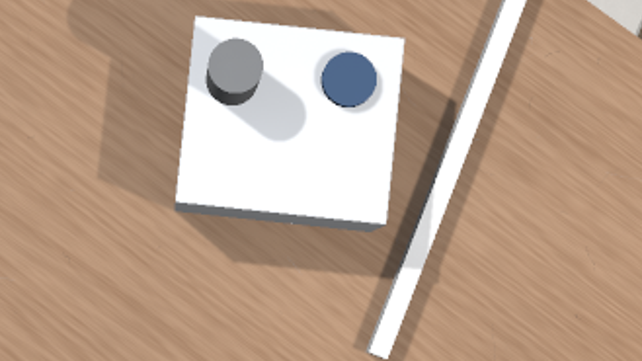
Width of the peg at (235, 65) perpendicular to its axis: 2.6 centimeters
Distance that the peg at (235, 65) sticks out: 4.8 centimeters
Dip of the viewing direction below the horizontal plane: 83 degrees
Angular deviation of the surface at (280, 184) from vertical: 90 degrees
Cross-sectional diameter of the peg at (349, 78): 2.7 centimeters
